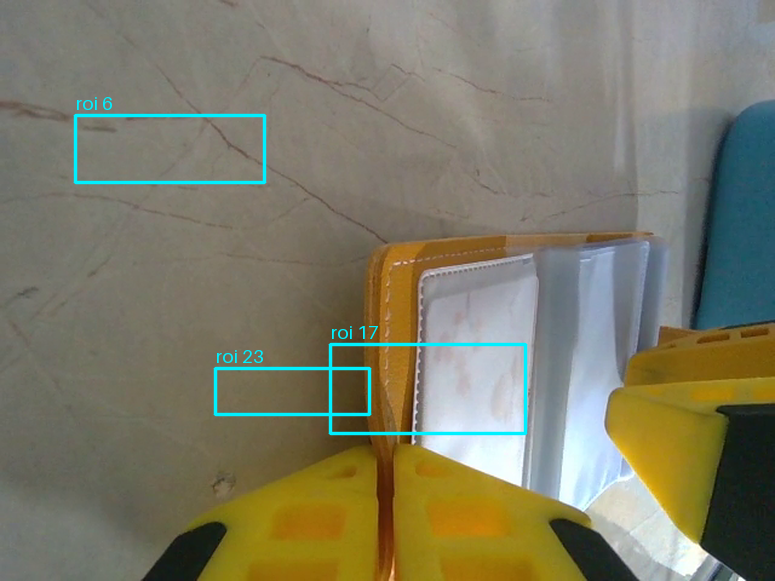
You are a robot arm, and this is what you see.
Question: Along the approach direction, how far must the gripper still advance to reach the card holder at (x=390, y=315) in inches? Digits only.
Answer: 0.6

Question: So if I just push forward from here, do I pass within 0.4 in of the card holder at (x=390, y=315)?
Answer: No

